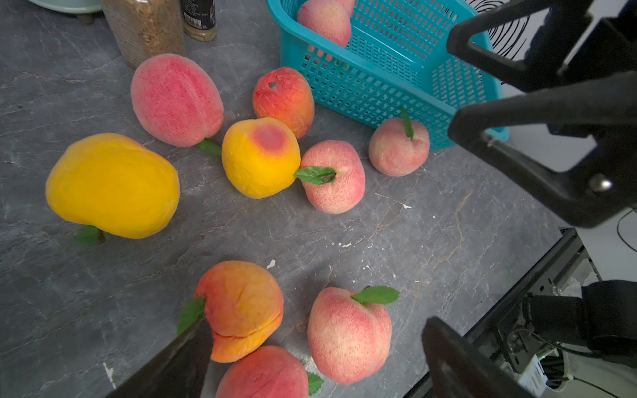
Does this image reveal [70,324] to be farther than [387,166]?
No

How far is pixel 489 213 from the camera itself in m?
0.421

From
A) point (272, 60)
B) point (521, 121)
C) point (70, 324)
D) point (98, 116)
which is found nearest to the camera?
point (521, 121)

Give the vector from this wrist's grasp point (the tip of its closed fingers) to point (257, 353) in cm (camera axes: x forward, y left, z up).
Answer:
(8.2, 4.7, -6.3)

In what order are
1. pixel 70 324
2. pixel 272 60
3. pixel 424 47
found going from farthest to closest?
pixel 424 47
pixel 272 60
pixel 70 324

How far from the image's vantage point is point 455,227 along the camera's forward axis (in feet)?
1.227

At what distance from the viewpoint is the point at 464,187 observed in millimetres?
415

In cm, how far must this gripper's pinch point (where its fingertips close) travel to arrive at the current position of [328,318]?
10.5

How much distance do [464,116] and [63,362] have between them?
1.011ft

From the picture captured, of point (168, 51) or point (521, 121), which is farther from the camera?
point (168, 51)

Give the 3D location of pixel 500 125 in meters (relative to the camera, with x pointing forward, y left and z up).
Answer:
(0.103, -0.085, 0.033)

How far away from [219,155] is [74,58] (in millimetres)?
164

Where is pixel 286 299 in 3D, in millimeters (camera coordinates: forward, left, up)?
(239, 32, -99)

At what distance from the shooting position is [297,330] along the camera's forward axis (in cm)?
23.5

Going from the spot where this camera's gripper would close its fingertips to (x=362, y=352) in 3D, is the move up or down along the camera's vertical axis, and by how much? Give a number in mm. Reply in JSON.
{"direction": "down", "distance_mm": 64}

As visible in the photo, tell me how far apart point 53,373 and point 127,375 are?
46 mm

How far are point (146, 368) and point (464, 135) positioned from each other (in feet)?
0.509

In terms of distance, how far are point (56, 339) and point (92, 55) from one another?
25.3cm

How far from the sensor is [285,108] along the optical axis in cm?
23.7

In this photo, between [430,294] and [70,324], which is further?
[430,294]

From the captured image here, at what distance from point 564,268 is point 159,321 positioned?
27.55 inches

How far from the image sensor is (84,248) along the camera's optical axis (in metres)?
0.188

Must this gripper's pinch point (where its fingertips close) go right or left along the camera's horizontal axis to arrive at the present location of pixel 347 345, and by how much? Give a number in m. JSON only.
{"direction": "right", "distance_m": 0.025}

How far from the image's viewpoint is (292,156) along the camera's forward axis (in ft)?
0.723

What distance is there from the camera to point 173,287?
0.672ft

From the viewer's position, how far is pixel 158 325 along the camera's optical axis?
193mm

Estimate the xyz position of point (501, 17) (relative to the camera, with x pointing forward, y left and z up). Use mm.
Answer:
(146, -122, 113)
